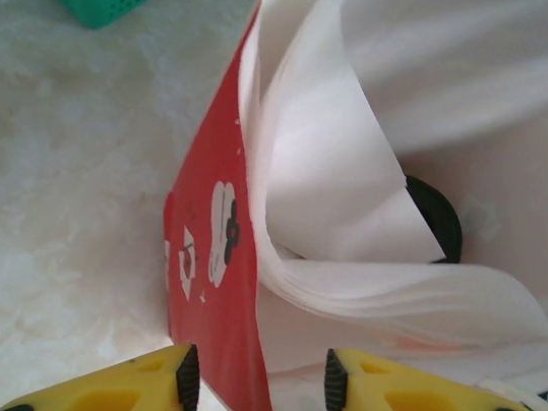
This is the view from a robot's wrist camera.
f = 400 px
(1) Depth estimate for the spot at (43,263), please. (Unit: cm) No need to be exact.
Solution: 31 centimetres
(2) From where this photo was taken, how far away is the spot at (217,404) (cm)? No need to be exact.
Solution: 32 centimetres
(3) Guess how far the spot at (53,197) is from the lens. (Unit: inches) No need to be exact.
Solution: 13 inches
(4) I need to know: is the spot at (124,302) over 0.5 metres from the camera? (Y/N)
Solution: N
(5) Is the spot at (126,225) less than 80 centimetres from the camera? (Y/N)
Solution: Y
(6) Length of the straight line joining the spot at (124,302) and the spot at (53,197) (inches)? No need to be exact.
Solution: 4 inches
